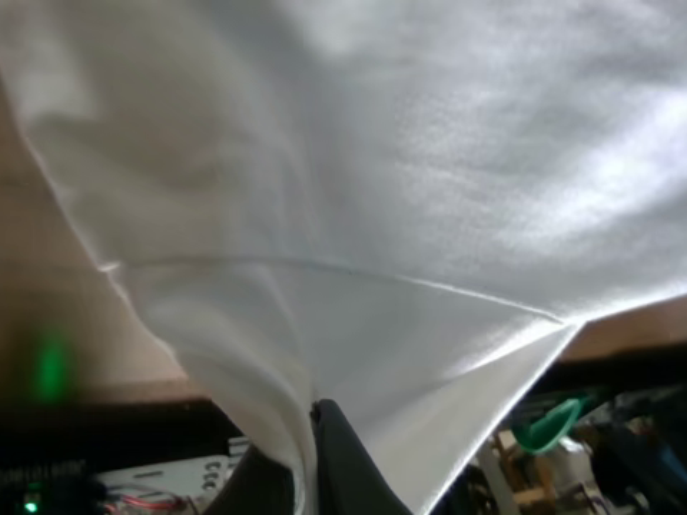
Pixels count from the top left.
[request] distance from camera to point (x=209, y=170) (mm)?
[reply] roughly 137 mm
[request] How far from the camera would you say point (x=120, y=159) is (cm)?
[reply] roughly 13 cm
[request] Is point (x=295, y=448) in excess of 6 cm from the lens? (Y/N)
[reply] Y
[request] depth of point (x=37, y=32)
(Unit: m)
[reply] roughly 0.10 m
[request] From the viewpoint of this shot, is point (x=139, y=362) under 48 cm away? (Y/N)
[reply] Y
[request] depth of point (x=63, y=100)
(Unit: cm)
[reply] roughly 11 cm
